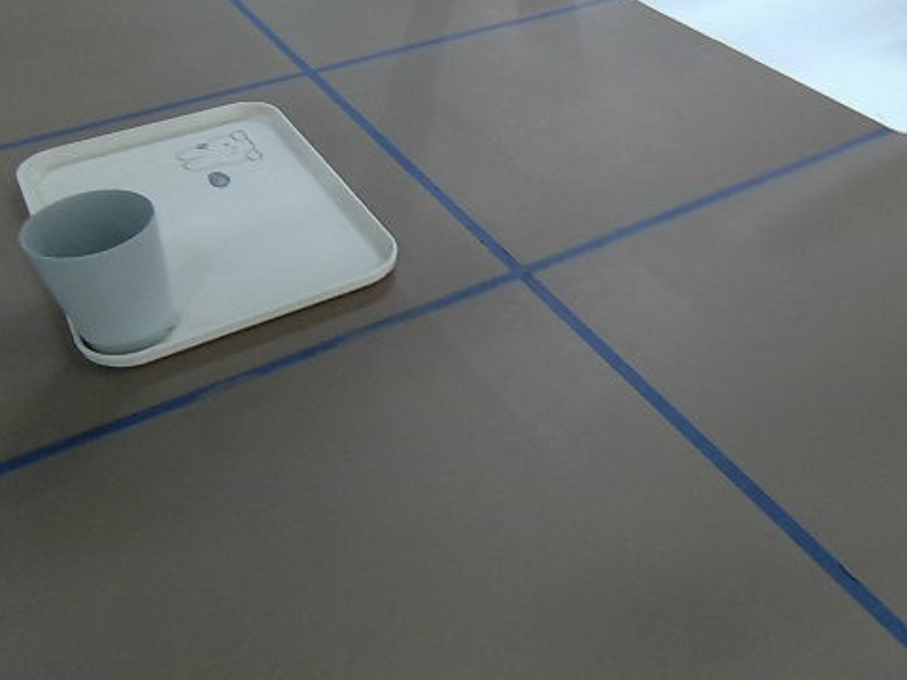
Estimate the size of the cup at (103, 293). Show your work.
Actual size: about 10.0 cm
Opposite edges: (79, 195), (118, 351)
Apparent size = sqrt((118 - 79)^2 + (351 - 195)^2) = 161 px
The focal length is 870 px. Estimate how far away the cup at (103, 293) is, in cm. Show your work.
Distance = focal length * actual size / apparent size = 870 * 10.0 / 161 = 54.0 cm
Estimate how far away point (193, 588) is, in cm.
43.5
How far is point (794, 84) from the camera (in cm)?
86.4
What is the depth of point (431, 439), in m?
0.511
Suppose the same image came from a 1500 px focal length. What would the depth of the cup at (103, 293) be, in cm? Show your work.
Distance = focal length * actual size / apparent size = 1500 * 10.0 / 161 = 93.2 cm
